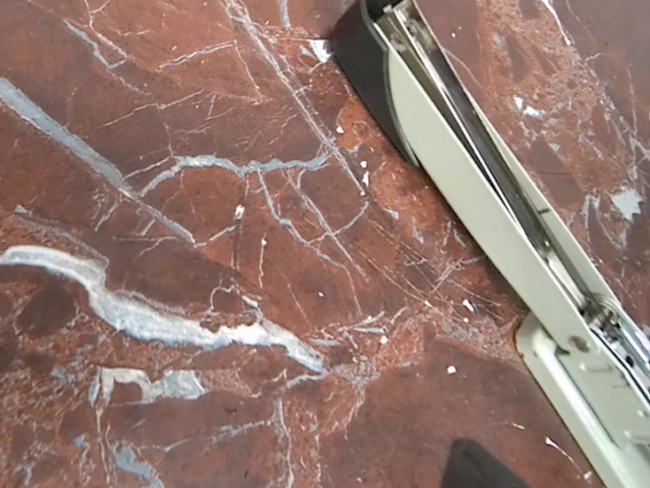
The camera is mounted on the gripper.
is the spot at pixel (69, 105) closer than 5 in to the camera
No.
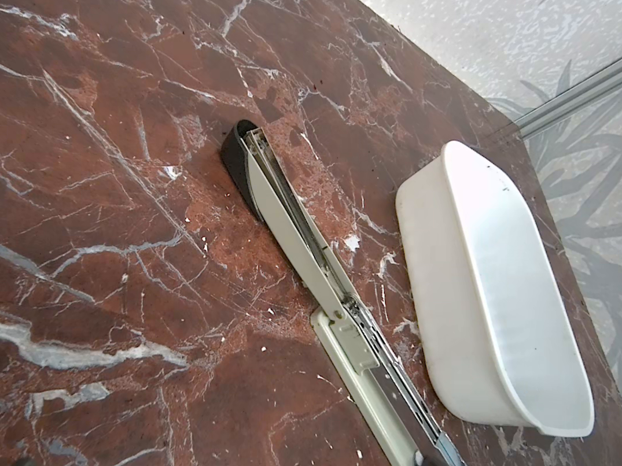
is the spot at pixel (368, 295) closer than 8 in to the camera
No.
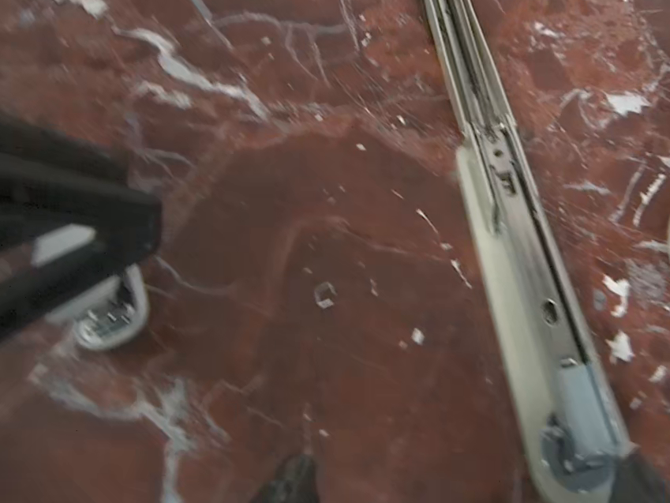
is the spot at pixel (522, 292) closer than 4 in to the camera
No.
